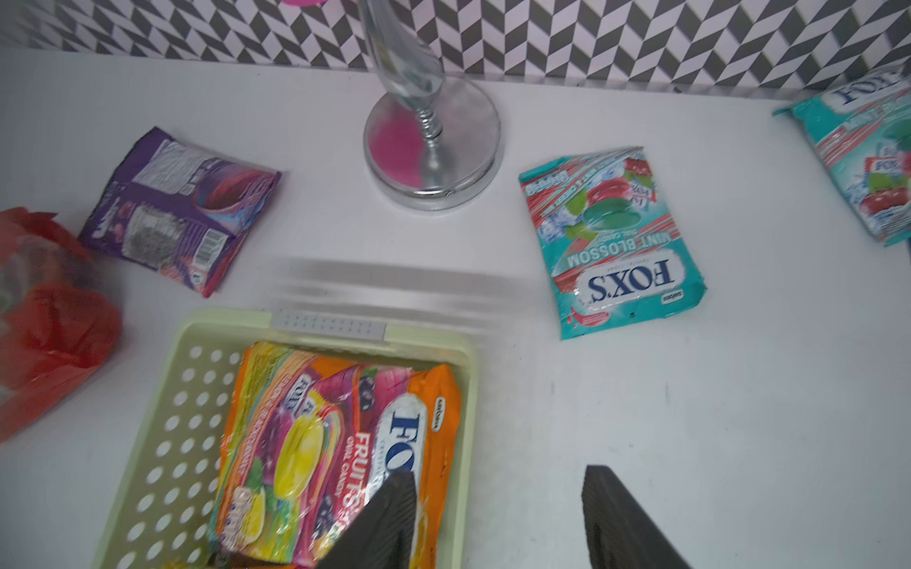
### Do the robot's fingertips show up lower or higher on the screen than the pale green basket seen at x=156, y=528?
Higher.

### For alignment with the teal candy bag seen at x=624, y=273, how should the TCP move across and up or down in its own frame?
Right 12.8 centimetres, down 2.2 centimetres.

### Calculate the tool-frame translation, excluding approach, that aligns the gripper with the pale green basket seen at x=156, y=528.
Left 22.0 centimetres, down 13.8 centimetres.

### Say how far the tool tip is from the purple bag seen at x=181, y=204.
40.5 centimetres.

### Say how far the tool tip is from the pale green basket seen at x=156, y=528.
26.8 centimetres.

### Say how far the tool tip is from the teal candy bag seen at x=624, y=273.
24.0 centimetres.

